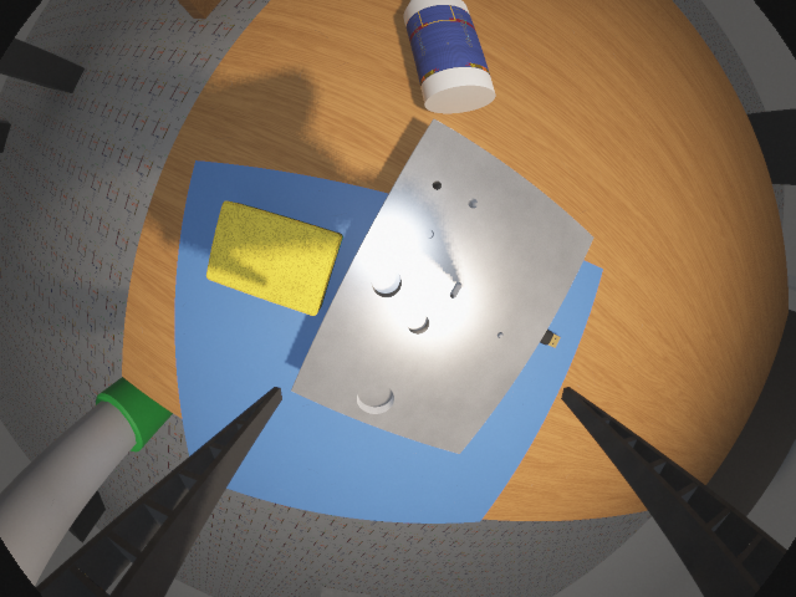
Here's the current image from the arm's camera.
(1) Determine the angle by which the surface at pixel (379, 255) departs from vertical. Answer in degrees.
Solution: 90 deg
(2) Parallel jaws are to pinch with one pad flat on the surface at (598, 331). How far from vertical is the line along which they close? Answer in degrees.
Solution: 0 deg
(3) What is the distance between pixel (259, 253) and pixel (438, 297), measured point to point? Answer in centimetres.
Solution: 13 cm
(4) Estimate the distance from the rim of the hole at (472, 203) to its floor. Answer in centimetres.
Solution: 1 cm
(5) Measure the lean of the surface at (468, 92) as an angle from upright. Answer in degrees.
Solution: 0 deg
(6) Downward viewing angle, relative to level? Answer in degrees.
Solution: 76 deg
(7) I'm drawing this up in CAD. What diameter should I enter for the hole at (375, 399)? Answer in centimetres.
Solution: 3 cm
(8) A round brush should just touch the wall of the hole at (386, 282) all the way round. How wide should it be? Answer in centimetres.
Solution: 2 cm
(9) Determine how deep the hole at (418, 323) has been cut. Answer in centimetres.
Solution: 1 cm
